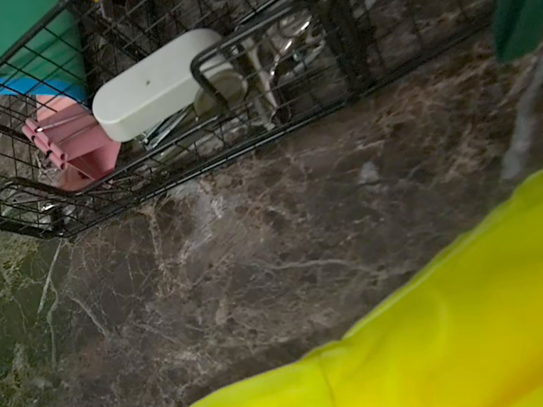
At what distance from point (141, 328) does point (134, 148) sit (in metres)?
0.090

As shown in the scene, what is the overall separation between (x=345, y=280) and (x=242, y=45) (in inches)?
4.18

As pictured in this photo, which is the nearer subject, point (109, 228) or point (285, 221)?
point (285, 221)

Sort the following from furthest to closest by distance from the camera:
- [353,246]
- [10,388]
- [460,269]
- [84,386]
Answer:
[10,388] > [84,386] > [353,246] > [460,269]

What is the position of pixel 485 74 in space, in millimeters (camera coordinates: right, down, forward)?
(73, -42, 210)

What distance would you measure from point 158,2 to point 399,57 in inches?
5.37

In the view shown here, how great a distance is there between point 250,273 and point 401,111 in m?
0.086

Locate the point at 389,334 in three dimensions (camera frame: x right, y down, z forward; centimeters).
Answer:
(3.9, 4.5, 18.6)

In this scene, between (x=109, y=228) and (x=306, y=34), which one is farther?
(x=109, y=228)

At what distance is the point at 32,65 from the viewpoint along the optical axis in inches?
9.59

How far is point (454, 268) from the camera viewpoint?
0.187m

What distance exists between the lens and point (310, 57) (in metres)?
0.235

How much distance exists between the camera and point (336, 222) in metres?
0.217

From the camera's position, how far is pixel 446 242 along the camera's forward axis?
201mm

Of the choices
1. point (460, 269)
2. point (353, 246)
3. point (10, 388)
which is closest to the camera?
point (460, 269)

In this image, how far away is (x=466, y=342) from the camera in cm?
17.5

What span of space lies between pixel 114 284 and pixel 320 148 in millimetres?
125

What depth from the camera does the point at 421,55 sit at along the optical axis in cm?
21.6

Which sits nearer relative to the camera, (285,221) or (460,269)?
(460,269)

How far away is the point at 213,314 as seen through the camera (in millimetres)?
227

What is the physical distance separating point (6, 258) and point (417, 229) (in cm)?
24.6

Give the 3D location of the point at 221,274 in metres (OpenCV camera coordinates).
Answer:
(-0.025, 0.032, 0.230)

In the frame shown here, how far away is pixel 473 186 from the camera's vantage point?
203 millimetres
